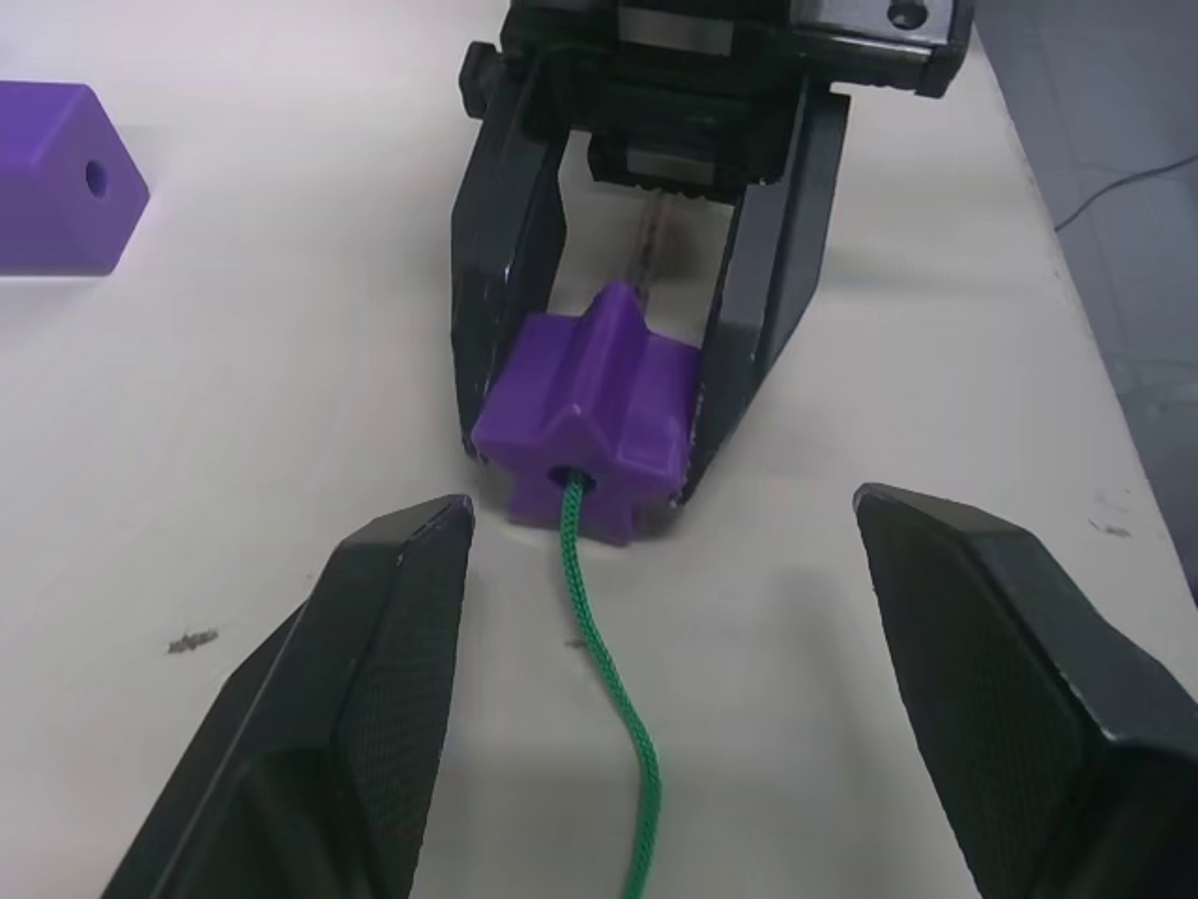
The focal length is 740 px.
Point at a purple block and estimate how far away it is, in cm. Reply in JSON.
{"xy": [72, 188], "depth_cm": 15.4}
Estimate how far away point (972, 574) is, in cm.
7.0
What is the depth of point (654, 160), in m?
0.15
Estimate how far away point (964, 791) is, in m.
0.07
